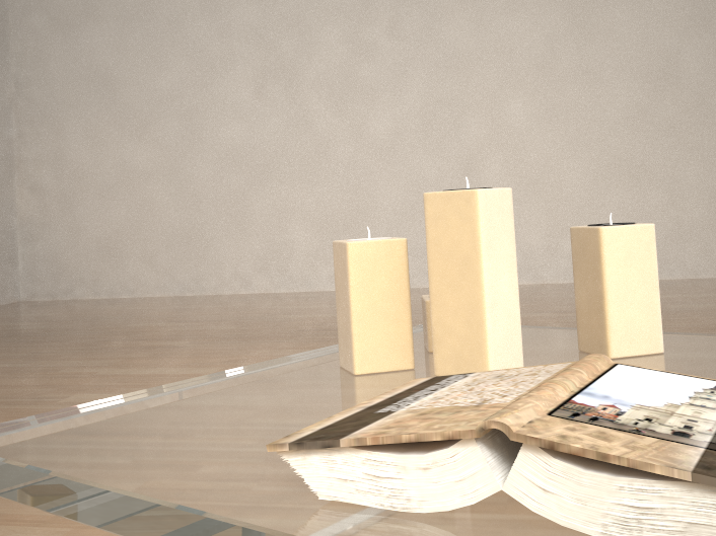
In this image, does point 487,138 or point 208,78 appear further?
point 208,78

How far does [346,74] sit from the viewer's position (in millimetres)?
4579

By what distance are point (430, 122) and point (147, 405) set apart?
3.79 metres

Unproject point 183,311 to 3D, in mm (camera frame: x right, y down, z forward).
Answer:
(-797, 193, 4087)

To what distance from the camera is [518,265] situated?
175 inches

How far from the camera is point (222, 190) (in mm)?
4805

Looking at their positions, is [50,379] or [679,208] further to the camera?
[679,208]

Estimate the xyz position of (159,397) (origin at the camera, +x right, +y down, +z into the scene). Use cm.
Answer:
(-19, 12, 87)

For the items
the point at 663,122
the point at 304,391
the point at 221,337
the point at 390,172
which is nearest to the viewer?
the point at 304,391

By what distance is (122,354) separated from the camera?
289cm

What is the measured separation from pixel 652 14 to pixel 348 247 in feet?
12.3

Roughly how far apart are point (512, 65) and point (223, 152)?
1.61 m

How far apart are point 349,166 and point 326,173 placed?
5.2 inches

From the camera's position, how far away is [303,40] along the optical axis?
4620mm

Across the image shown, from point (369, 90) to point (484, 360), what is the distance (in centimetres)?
384

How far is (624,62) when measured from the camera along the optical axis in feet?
13.9

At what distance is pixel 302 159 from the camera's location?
15.3 feet

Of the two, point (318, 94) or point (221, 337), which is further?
point (318, 94)

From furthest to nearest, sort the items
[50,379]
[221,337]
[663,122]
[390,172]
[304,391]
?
[390,172] > [663,122] > [221,337] > [50,379] > [304,391]

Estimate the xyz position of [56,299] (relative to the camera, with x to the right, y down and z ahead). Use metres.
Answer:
(-1.72, 0.17, 5.12)

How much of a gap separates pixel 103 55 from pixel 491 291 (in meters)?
4.53

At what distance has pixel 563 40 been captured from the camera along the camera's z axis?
4.28m

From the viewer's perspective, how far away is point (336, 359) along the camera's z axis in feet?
3.39
